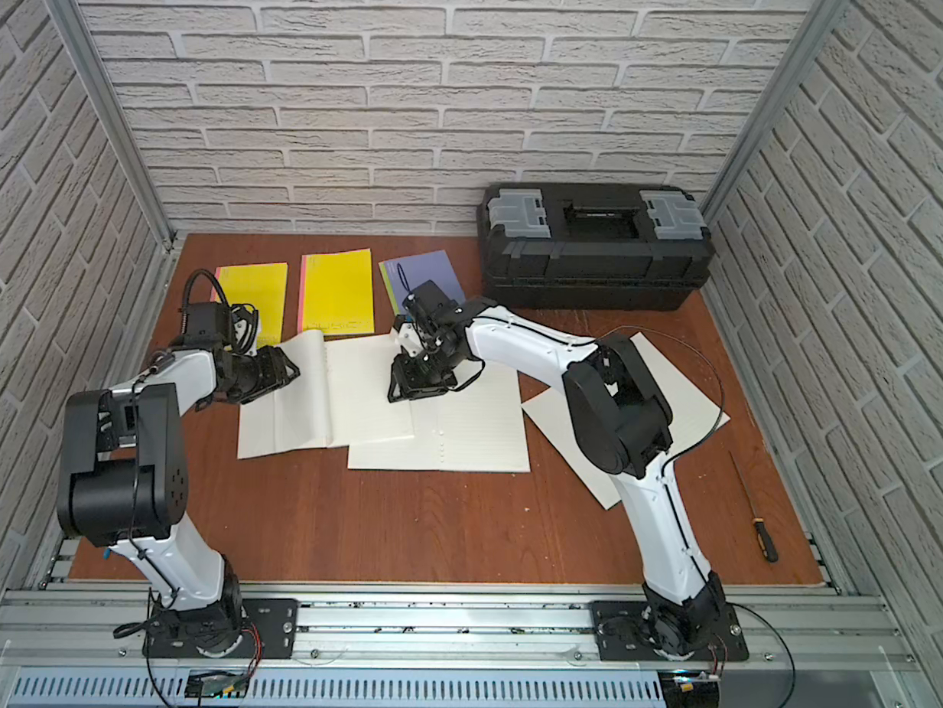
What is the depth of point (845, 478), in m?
0.846
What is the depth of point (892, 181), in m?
0.761
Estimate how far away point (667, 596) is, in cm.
64.9
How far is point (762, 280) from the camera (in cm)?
103.6
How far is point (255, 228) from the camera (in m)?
1.267
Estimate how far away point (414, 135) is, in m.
1.081
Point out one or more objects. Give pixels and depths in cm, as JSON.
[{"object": "black plastic toolbox", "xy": [544, 246], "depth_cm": 98.7}, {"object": "aluminium base rail", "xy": [341, 629], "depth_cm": 77.2}, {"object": "white ventilation grille strip", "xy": [143, 689], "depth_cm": 71.3}, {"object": "black screwdriver", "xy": [763, 536], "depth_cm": 83.1}]
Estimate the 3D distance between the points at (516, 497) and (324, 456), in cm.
31.7
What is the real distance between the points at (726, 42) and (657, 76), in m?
0.114
